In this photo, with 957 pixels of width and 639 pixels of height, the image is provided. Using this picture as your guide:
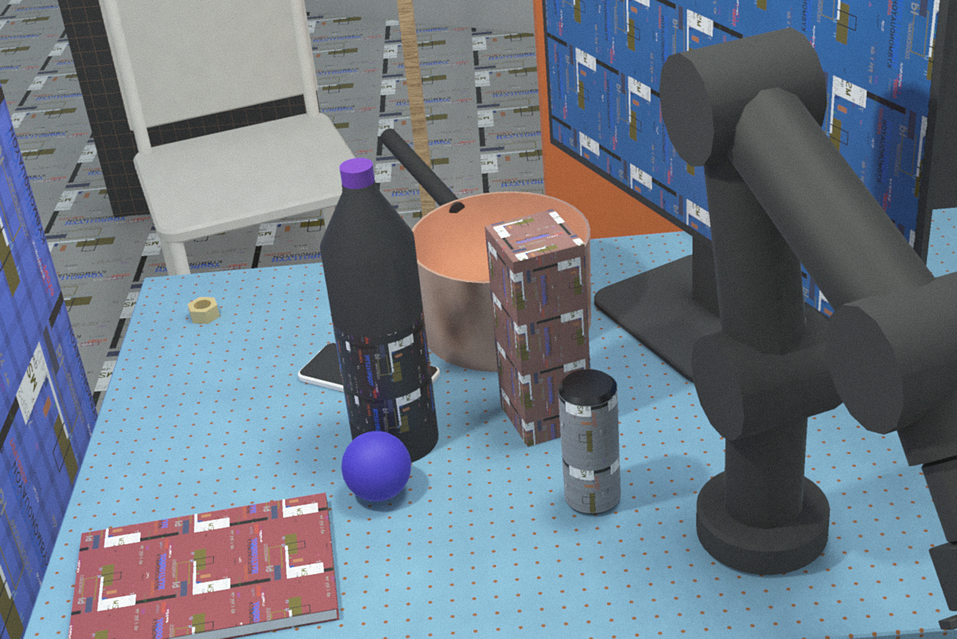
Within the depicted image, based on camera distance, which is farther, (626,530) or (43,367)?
(43,367)

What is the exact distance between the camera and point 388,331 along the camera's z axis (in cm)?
126.9

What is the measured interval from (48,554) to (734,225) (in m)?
0.952

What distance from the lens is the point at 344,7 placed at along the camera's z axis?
4.890 meters

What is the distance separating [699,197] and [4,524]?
32.42 inches

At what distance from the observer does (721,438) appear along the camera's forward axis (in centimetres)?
134.8

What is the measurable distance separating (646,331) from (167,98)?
1749 millimetres

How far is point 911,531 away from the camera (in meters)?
1.217

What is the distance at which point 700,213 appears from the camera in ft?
4.769

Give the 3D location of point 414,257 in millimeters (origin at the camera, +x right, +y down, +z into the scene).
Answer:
(-59, -57, 1264)

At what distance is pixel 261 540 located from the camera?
125.7 cm

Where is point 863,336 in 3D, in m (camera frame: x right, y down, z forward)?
(0.250, 0.011, 0.886)

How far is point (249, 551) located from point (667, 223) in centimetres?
177.5

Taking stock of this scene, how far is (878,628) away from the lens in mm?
1125

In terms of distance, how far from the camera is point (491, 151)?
12.748 ft

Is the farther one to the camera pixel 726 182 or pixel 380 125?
pixel 380 125

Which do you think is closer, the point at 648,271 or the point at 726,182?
the point at 726,182

